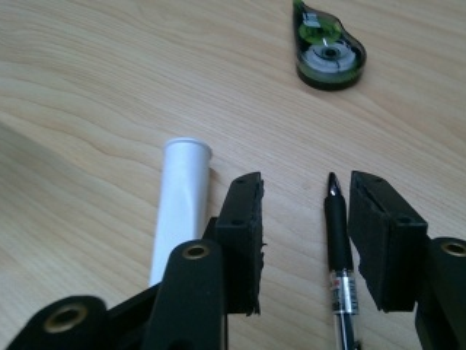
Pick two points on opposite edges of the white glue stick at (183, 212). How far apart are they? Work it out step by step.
True size ≈ 2.1 cm
Opposite edges: (159, 210), (204, 215)
Size in the image = sqrt((204 - 159)^2 + (215 - 210)^2) = 45 px
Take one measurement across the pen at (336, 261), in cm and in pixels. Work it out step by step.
True size ≈ 1.1 cm
Opposite edges: (328, 262), (351, 260)
Size in the image = sqrt((351 - 328)^2 + (262 - 260)^2) = 23 px
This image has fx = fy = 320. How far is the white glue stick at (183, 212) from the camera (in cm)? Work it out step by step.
Depth = focal length * true size / size in the image = 320 * 2.1 / 45 = 14.9 cm
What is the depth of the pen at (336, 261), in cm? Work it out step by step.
Depth = focal length * true size / size in the image = 320 * 1.1 / 23 = 15.3 cm
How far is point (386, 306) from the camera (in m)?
0.077
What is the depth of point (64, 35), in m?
0.251
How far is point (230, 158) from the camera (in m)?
0.190
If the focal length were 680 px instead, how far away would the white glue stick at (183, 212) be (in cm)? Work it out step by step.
Depth = focal length * true size / size in the image = 680 * 2.1 / 45 = 31.7 cm
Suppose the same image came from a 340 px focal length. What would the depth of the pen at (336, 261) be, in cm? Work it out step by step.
Depth = focal length * true size / size in the image = 340 * 1.1 / 23 = 16.3 cm
